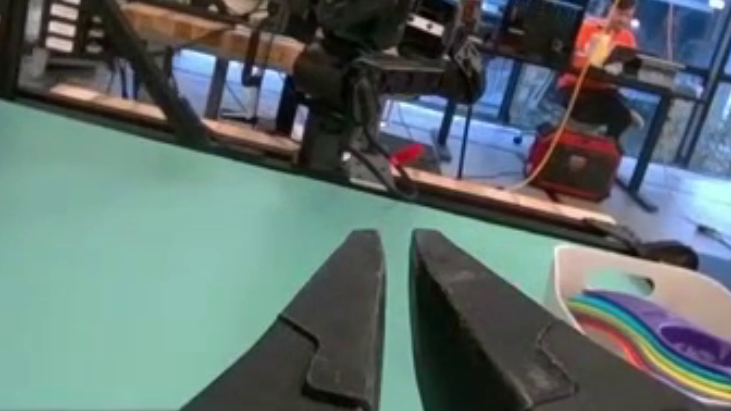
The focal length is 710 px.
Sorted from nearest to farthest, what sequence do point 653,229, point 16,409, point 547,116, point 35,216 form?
point 16,409 → point 35,216 → point 653,229 → point 547,116

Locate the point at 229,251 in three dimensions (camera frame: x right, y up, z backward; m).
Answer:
(-0.109, -0.036, -0.571)

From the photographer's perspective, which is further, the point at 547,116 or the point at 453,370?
the point at 547,116

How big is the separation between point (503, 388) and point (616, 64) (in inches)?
177.02

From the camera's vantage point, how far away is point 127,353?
0.414 metres

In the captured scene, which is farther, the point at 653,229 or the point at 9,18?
the point at 653,229

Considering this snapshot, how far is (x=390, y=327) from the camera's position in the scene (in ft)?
1.709

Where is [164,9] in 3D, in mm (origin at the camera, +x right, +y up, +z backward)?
(-522, 507, -1793)

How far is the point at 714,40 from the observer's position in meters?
4.821

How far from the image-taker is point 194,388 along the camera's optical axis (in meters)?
0.400

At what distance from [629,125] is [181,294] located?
14.173ft

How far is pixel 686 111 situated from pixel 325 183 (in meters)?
4.845

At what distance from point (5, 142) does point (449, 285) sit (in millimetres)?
683

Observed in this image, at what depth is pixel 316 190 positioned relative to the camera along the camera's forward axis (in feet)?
2.477

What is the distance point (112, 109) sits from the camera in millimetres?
815

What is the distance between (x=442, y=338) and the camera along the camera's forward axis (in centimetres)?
8.5

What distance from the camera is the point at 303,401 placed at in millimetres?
61

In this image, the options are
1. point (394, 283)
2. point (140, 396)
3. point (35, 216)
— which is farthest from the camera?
point (394, 283)

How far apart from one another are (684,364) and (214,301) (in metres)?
0.299

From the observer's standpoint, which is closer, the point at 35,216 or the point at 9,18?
the point at 35,216

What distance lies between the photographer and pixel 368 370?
6.8 centimetres

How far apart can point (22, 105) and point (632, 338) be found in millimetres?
665

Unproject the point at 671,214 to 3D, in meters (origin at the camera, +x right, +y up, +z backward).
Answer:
(1.847, -0.046, -4.377)
